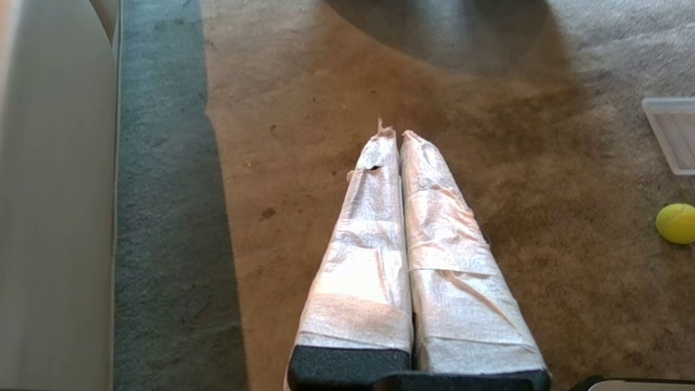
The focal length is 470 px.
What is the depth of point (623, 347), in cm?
69.3
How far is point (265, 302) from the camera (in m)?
0.73
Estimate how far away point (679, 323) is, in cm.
71.2
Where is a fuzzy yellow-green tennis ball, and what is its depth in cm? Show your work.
Position in the image: (680, 220)
Endpoints: (680, 204), (680, 244)
Size in pixels = 244 - 204 = 40 px
Physical size ≈ 6.5 cm
Depth = focal length · physical size / size in pixels = 470 · 6.5 / 40 = 76.4 cm
